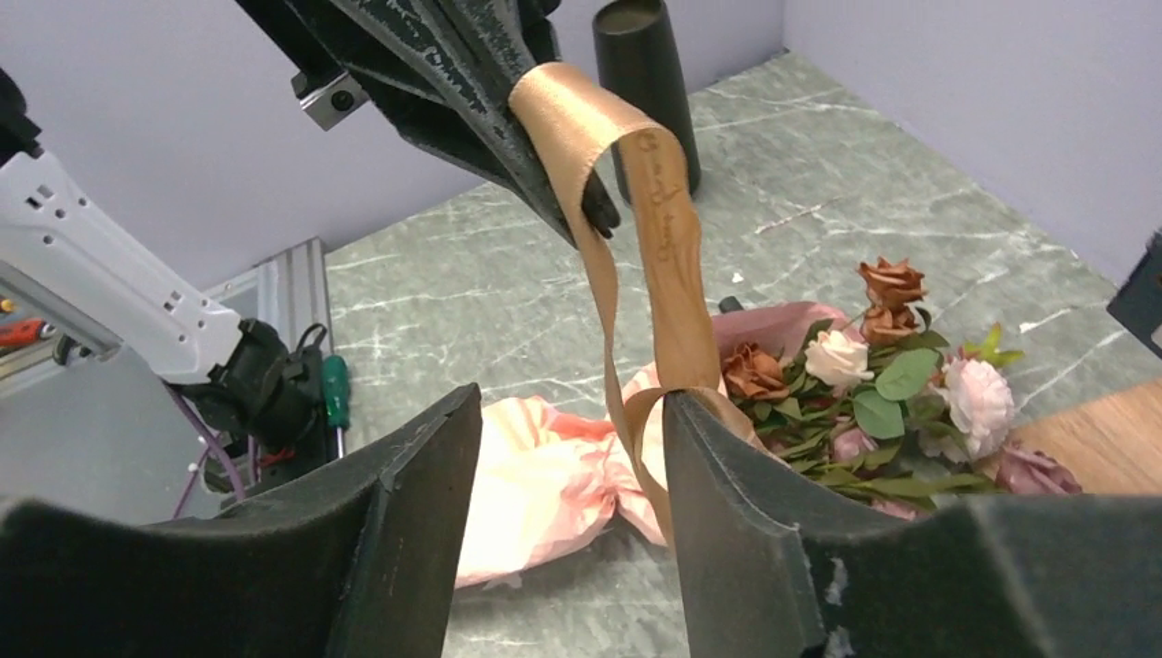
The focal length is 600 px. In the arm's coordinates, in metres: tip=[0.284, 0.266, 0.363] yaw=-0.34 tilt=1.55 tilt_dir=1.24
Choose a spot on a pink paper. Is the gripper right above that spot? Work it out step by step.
Pink paper: at (554, 485)
Going straight down, the gripper lands at: (693, 657)
Error right in the image ≈ -0.088 m
Error up in the image ≈ 0.107 m
Image right, in the arm's axes = (cos(yaw), sin(yaw)) = (cos(-0.34), sin(-0.34)) = (0.943, -0.333)
Image up, in the arm's axes = (-sin(yaw), cos(yaw)) = (0.333, 0.943)
Move = error right × image right + error up × image up = -0.088 × (0.943, -0.333) + 0.107 × (0.333, 0.943) = (-0.047, 0.130) m
Target = tip + move = (0.284, 0.266) + (-0.047, 0.130) = (0.237, 0.396) m
Distance to move = √((-0.047)² + 0.130²) = 0.138 m
Lined up (within 0.02 m)? 0.138 ≥ 0.02, so no
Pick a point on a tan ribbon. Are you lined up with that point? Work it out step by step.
Tan ribbon: at (574, 117)
Going straight down, the gripper lands at: (693, 657)
Error right in the image ≈ 0.018 m, after correcting for the viewing angle (in raw pixels, the point is left of the landing spot)
Error up in the image ≈ 0.017 m
Image right, in the arm's axes = (cos(yaw), sin(yaw)) = (cos(-0.34), sin(-0.34)) = (0.943, -0.333)
Image up, in the arm's axes = (-sin(yaw), cos(yaw)) = (0.333, 0.943)
Move = error right × image right + error up × image up = 0.018 × (0.943, -0.333) + 0.017 × (0.333, 0.943) = (0.023, 0.010) m
Target = tip + move = (0.284, 0.266) + (0.023, 0.010) = (0.307, 0.276) m
Distance to move = √(0.023² + 0.010²) = 0.025 m
Lined up (within 0.02 m)? 0.025 ≥ 0.02, so no
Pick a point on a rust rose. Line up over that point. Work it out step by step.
Rust rose: at (752, 370)
Going straight down, the gripper lands at: (693, 657)
Error right in the image ≈ 0.071 m
Error up in the image ≈ 0.180 m
Image right, in the arm's axes = (cos(yaw), sin(yaw)) = (cos(-0.34), sin(-0.34)) = (0.943, -0.333)
Image up, in the arm's axes = (-sin(yaw), cos(yaw)) = (0.333, 0.943)
Move = error right × image right + error up × image up = 0.071 × (0.943, -0.333) + 0.180 × (0.333, 0.943) = (0.127, 0.146) m
Target = tip + move = (0.284, 0.266) + (0.127, 0.146) = (0.411, 0.412) m
Distance to move = √(0.127² + 0.146²) = 0.194 m
Already lined up (within 0.02 m)? 0.194 ≥ 0.02, so no
